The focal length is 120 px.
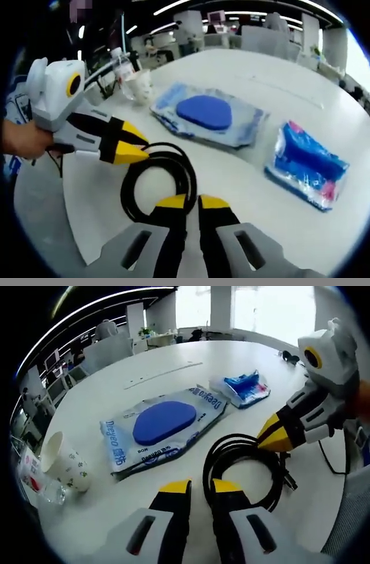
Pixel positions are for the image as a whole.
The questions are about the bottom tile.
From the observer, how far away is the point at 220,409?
203 millimetres

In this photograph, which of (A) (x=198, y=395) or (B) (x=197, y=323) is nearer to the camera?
(A) (x=198, y=395)

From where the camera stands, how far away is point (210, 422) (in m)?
0.191

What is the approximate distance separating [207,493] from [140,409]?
7.08 inches

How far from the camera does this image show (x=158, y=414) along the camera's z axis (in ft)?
0.648

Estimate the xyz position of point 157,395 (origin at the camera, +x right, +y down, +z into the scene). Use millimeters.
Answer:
(-90, -75, 265)

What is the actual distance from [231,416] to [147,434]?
145mm

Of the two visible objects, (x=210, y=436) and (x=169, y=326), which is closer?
(x=210, y=436)

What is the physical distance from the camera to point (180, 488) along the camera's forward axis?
8.9 cm

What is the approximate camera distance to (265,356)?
61.4 centimetres

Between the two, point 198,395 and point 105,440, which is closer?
point 105,440

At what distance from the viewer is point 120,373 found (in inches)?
16.41

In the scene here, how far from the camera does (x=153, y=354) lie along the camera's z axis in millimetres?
587

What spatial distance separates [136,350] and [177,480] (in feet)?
9.956

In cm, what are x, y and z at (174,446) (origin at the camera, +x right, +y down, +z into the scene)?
(-2.9, 2.4, 16.1)

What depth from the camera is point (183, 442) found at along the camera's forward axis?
166 millimetres

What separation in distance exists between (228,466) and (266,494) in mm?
64
